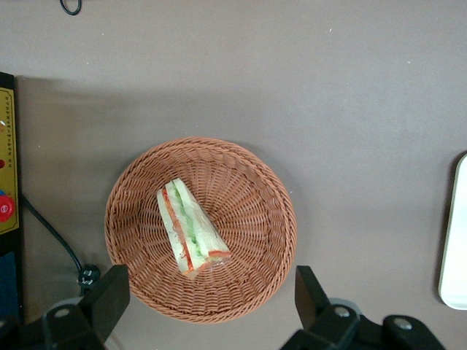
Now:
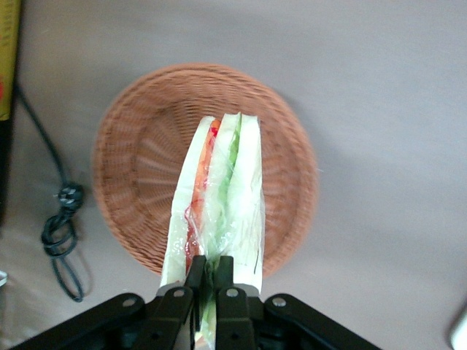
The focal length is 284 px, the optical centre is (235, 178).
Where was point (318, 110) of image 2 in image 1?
[275, 147]
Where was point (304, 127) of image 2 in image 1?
[269, 163]
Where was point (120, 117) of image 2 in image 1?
[120, 197]
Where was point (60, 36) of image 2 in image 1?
[53, 146]
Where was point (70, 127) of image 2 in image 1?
[75, 217]
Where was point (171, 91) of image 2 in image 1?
[157, 165]
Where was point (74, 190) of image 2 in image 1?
[91, 271]
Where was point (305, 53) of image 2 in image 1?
[252, 109]
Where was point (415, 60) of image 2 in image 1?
[331, 94]
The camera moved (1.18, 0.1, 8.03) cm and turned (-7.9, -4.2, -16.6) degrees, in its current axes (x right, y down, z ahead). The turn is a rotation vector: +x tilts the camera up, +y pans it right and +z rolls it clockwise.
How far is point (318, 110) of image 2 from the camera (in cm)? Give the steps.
In image 1: (275, 147)
Lens distortion: small
Without the rotation = (275, 147) rotated by (7.9, 4.2, 16.6) degrees = (311, 123)
Disparity in y = 123 − 110 = 13 px
Pixels from centre = 123 − 178 = -55 px
Depth = (focal length × move down − pixels from centre × move ahead) / disparity = (284 × 0.1 − (-55) × 8.03) / 13 = (28.4 − (-441.65)) / 13 = 470.05 / 13 = 36.2 cm
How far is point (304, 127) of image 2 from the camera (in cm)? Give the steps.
In image 1: (269, 163)
Lens distortion: small
Without the rotation = (269, 163) rotated by (7.9, 4.2, 16.6) degrees = (299, 137)
Disparity in y = 137 − 127 = 10 px
Pixels from centre = 137 − 178 = -41 px
Depth = (focal length × move down − pixels from centre × move ahead) / disparity = (284 × 0.1 − (-41) × 8.03) / 10 = (28.4 − (-329.23)) / 10 = 357.63 / 10 = 35.8 cm
